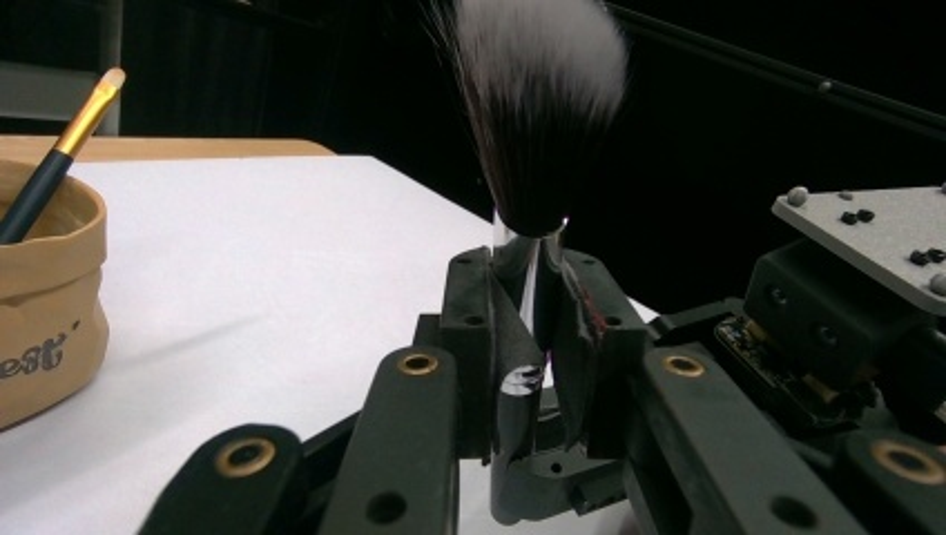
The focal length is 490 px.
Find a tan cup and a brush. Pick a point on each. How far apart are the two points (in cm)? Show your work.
Tan cup: pixel (54, 324), depth ≈ 16.7 cm
Brush: pixel (34, 195), depth ≈ 17.6 cm
Gap across the image ≈ 4.9 cm
Depth gap = 17.6 - 16.7 = 0.9 cm
Total distance = √(gap across the image² + depth gap²) = √(4.9² + 0.9²) = 5.0 cm
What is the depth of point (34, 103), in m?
1.333
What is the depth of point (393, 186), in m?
0.564
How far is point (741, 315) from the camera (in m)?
0.186
